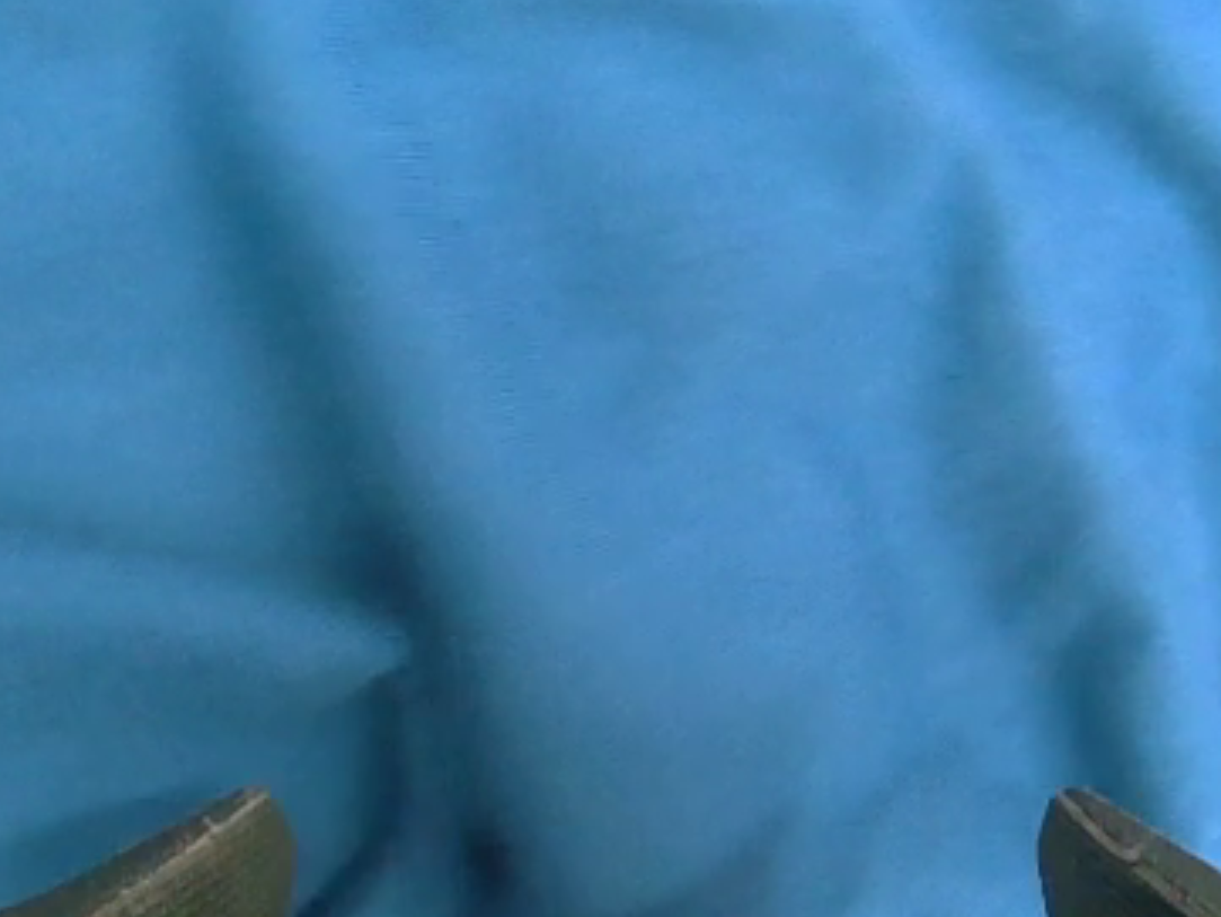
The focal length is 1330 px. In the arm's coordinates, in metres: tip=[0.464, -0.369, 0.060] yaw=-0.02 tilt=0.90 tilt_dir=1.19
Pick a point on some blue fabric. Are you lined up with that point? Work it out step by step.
Blue fabric: pixel (671, 367)
Where the gripper would land if lowered vertically: (601, 795)
Error right in the image ~ 0.010 m
Error up in the image ~ 0.053 m
Image right, in the arm's axes = (cos(yaw), sin(yaw)) = (cos(-0.02), sin(-0.02)) = (1.000, -0.020)
Image up, in the arm's axes = (-sin(yaw), cos(yaw)) = (0.020, 1.000)
Move = error right * image right + error up * image up = 0.010 * (1.000, -0.020) + 0.053 * (0.020, 1.000) = (0.011, 0.053) m
New position = tip + move = (0.464, -0.369) + (0.011, 0.053) = (0.475, -0.316) m
Distance to move = sqrt(0.011**2 + 0.053**2) = 0.054 m
Lined up (within 0.02 m)? 0.054 >= 0.02, so no
